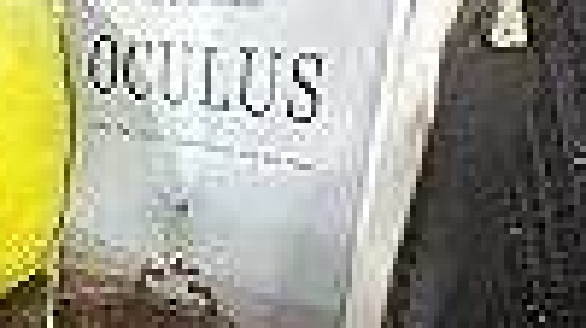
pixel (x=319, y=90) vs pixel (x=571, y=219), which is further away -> pixel (x=571, y=219)
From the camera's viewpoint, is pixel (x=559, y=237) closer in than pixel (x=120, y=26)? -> no
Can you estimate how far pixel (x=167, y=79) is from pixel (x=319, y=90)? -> about 2.9 in
